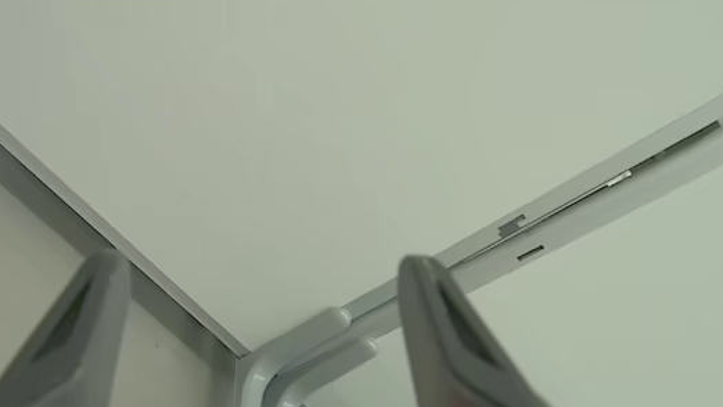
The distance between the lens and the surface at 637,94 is 80.3 centimeters.
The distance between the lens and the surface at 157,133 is 76.3 centimeters.
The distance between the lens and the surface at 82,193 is 79.5 centimeters.
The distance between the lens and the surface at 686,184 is 86.9 centimeters.
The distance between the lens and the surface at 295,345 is 94.2 centimeters.
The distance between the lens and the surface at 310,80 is 75.1 centimeters.
